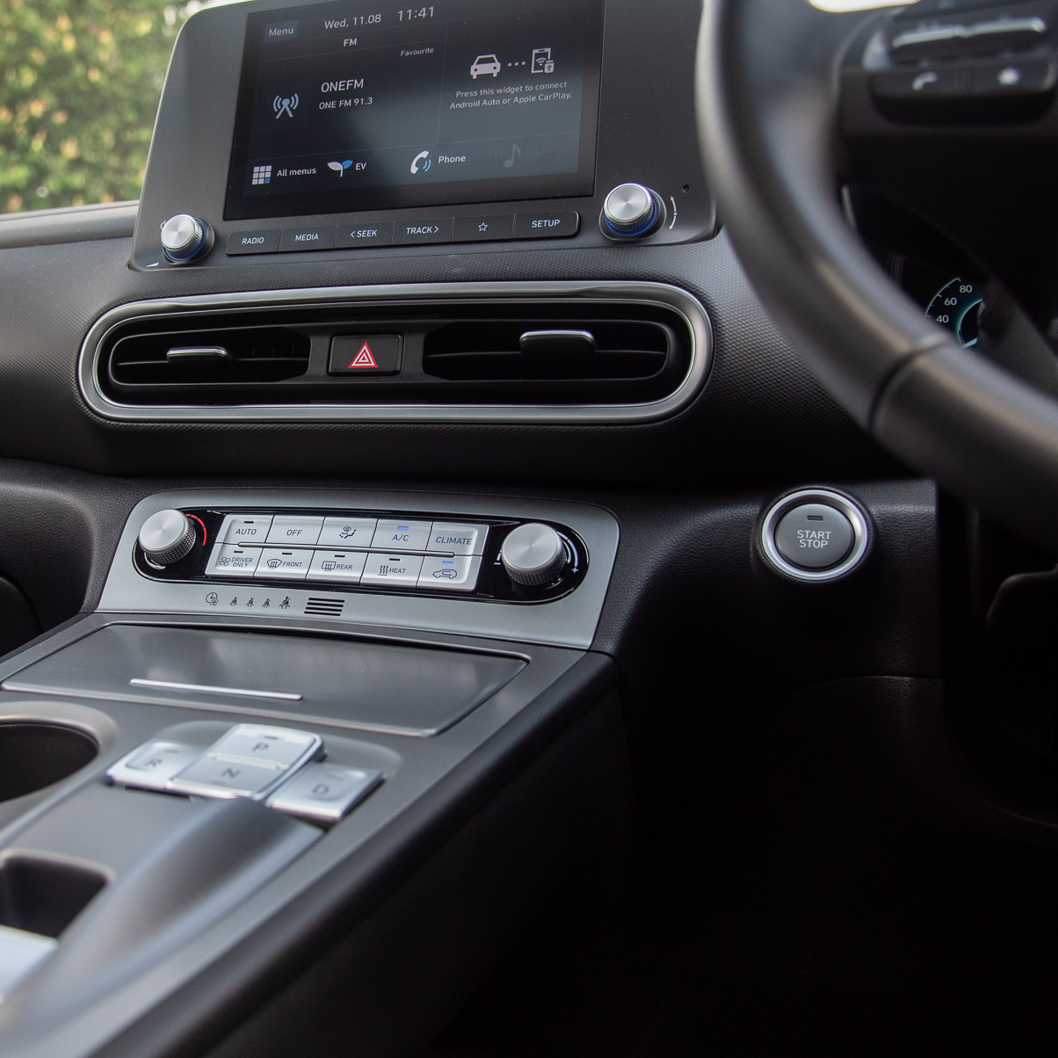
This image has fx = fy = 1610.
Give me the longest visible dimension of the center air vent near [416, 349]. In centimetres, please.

28.5 centimetres

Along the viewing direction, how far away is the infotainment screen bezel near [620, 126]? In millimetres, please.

716 millimetres

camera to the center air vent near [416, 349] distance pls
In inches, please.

29.0 inches

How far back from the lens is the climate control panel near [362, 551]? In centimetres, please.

71.0 centimetres

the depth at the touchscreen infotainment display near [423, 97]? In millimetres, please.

750 millimetres

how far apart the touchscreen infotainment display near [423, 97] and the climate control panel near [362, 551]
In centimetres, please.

21.4 centimetres

